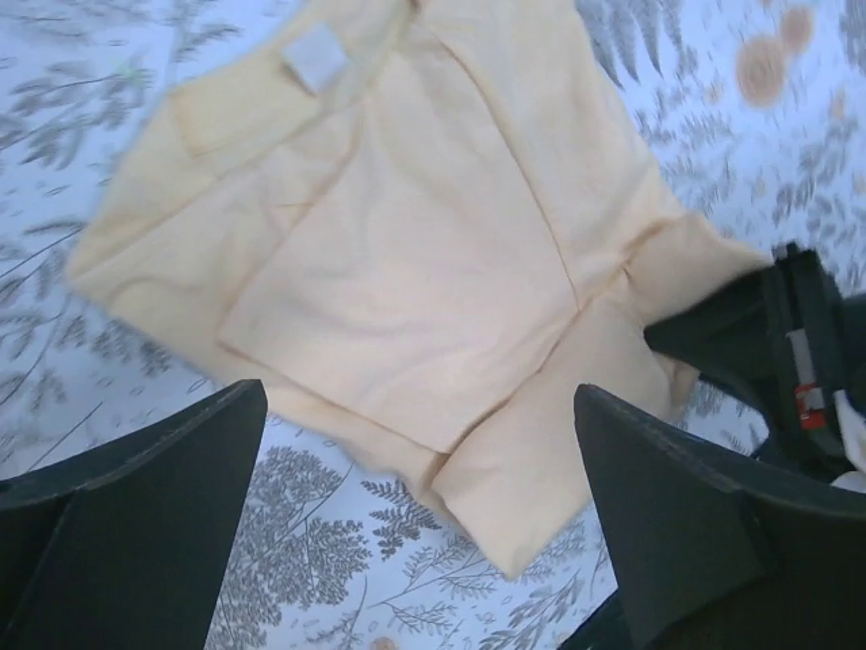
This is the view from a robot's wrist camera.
**Question:** what depth is the cream cloth at
[1] 0.301 metres [2] 0.657 metres
**Answer:** [1]

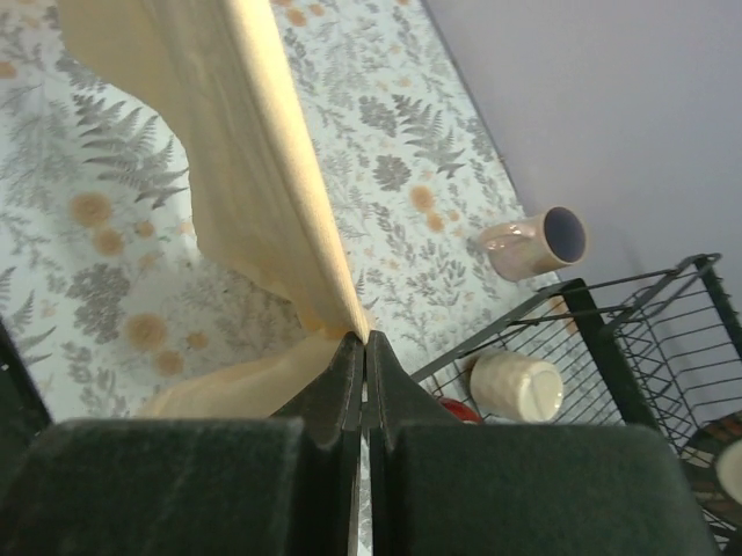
**Question:** what depth is the mug at (547,242) at
[1] 0.992 metres [2] 0.668 metres [3] 1.471 metres
**Answer:** [2]

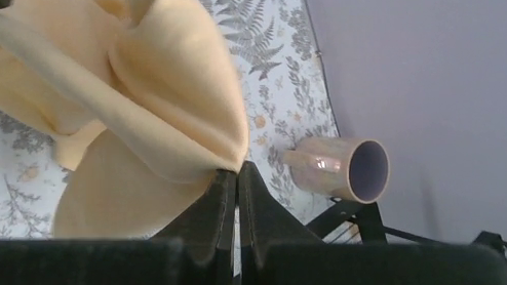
**Question:** what depth is the mug at
[1] 0.516 metres [2] 0.280 metres [3] 0.949 metres
**Answer:** [1]

